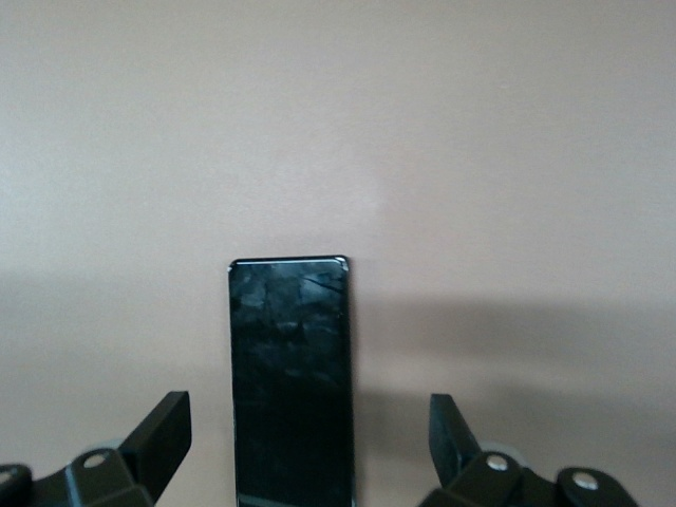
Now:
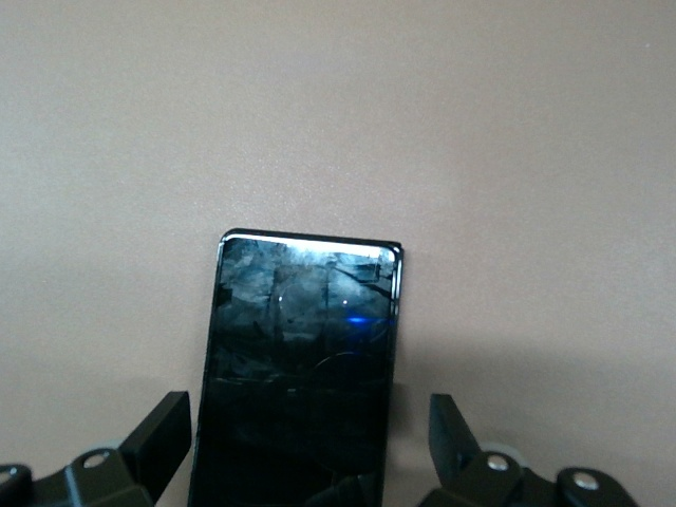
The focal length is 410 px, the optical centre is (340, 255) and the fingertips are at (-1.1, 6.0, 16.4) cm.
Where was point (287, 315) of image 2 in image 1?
[277, 312]
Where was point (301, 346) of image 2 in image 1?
[289, 330]
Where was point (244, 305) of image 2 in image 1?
[249, 309]
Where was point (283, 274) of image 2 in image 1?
[271, 285]
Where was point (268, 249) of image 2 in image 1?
[259, 270]
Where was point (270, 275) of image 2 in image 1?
[263, 287]
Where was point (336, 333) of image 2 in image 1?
[310, 318]
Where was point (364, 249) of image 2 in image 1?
[321, 261]
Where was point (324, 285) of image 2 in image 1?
[298, 289]
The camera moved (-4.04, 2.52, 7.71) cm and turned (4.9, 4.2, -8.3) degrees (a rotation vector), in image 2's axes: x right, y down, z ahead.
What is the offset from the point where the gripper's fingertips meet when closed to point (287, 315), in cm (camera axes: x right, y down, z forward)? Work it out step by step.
Match in image 1: (277, 312)
Lens distortion: small
With the camera's turn undone = (277, 312) rotated by (-4.9, -4.2, 8.3) degrees = (234, 337)
Parallax in x = 234 - 287 = -53 px
Pixels from centre = 234 - 340 = -106 px
Depth = (focal length × move right - pixels from centre × move ahead) / parallax = (410 × (-4.04) - (-106) × 7.71) / (-53) = (-1656.4 - (-817.26)) / (-53) = -839.14 / (-53) = 15.8 cm
Right of the camera = (x - centre x) × depth / focal length = (287 - 340) × 15.8 / 410 = -2.0 cm
Down from the camera = (y - centre y) × depth / focal length = (315 - 255) × 15.8 / 410 = 2.3 cm
Offset = (right, down, depth) - fingertips = (-2.0, 2.3, 15.8) - (-1.1, 6.0, 16.4) = (-0.9, -3.7, -0.6) cm
Between the fingers? no
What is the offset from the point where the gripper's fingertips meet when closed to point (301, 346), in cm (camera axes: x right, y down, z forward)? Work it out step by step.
Match in image 1: (289, 330)
Lens distortion: small
With the camera's turn undone = (289, 330) rotated by (-4.9, -4.2, 8.3) degrees = (244, 357)
Parallax in x = 244 - 301 = -57 px
Pixels from centre = 244 - 340 = -96 px
Depth = (focal length × move right - pixels from centre × move ahead) / parallax = (410 × (-4.04) - (-96) × 7.71) / (-57) = (-1656.4 - (-740.16)) / (-57) = -916.24 / (-57) = 16.1 cm
Right of the camera = (x - centre x) × depth / focal length = (301 - 340) × 16.1 / 410 = -1.5 cm
Down from the camera = (y - centre y) × depth / focal length = (346 - 255) × 16.1 / 410 = 3.6 cm
Offset = (right, down, depth) - fingertips = (-1.5, 3.6, 16.1) - (-1.1, 6.0, 16.4) = (-0.4, -2.4, -0.3) cm
Between the fingers? no
